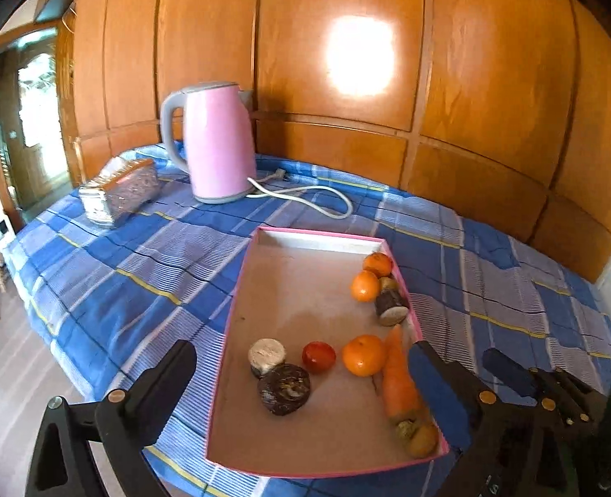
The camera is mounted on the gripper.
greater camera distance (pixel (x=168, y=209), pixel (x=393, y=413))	Pixel (x=168, y=209).
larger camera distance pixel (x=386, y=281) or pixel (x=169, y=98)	Pixel (x=169, y=98).
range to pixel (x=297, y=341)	10 inches.
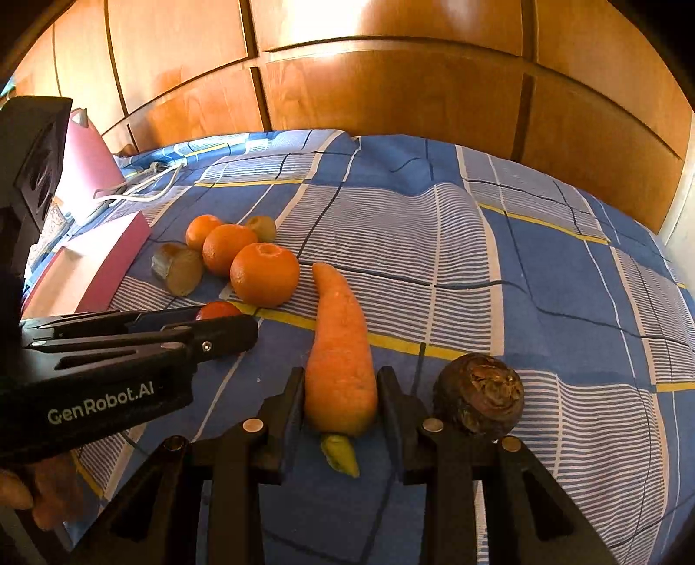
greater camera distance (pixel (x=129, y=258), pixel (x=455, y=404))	Pixel (x=129, y=258).
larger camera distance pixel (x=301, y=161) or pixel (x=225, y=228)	Pixel (x=301, y=161).
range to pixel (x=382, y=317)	6 inches.
